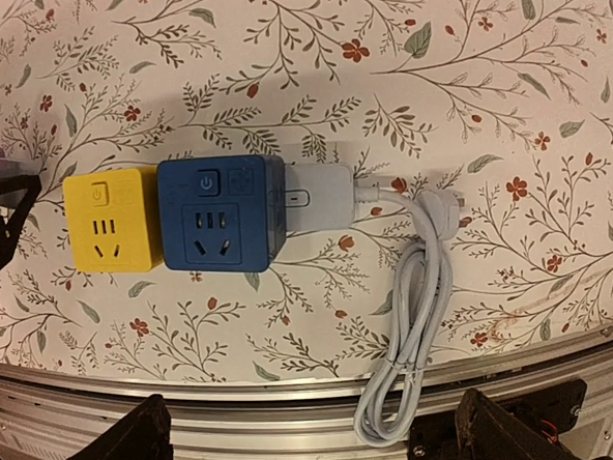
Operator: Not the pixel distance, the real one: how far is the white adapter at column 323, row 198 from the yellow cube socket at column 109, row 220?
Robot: 13.3 centimeters
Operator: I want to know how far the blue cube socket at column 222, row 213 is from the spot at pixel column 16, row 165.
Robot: 27.1 centimeters
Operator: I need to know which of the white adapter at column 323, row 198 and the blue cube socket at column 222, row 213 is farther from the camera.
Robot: The white adapter
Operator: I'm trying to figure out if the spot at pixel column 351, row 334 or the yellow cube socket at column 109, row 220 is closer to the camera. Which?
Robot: The yellow cube socket at column 109, row 220
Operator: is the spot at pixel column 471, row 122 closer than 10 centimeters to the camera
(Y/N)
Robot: N
